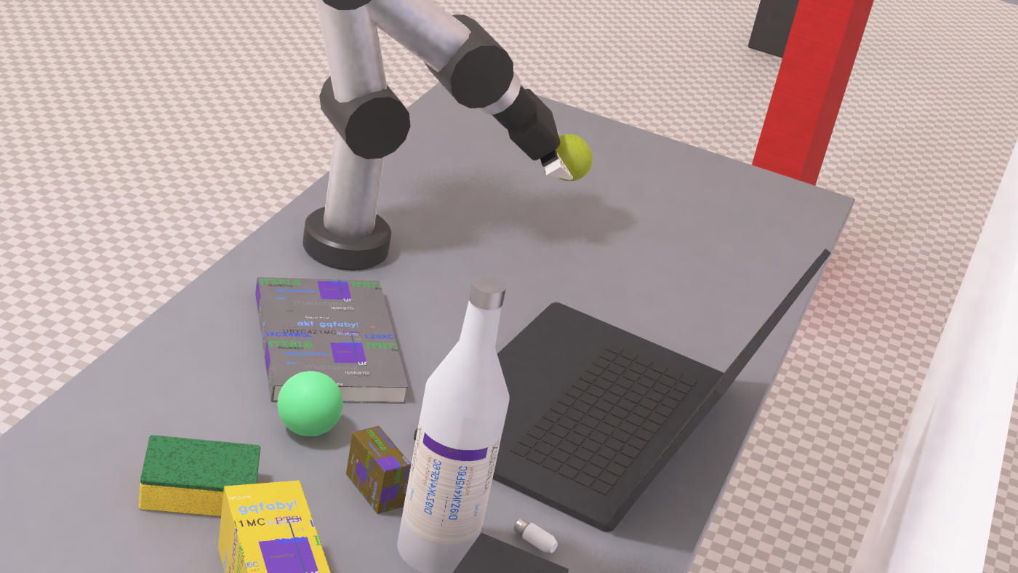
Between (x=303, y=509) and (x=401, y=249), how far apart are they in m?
0.613

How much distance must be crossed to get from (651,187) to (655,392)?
53.6 cm

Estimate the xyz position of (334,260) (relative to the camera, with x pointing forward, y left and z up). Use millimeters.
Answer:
(1854, 211, 31)

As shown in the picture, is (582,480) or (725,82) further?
(725,82)

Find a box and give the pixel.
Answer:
(378, 469)

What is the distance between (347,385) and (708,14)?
3.505 meters

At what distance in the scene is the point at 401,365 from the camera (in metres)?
1.676

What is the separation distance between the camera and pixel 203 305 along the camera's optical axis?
1746 mm

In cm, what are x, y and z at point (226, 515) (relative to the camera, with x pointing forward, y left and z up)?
(137.1, 25.3, -20.5)

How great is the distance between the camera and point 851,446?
297.9 centimetres

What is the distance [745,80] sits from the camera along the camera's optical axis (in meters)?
4.477

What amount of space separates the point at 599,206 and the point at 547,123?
254 millimetres

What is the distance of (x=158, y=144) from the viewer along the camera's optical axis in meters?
3.524

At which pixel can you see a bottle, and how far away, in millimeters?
(457, 441), 1353 millimeters

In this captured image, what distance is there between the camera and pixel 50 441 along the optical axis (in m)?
1.501

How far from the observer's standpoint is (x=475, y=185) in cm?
211.0

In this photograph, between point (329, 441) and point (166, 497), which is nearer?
point (166, 497)

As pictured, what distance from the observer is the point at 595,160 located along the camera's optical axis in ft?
7.358

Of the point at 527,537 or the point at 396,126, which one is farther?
the point at 396,126
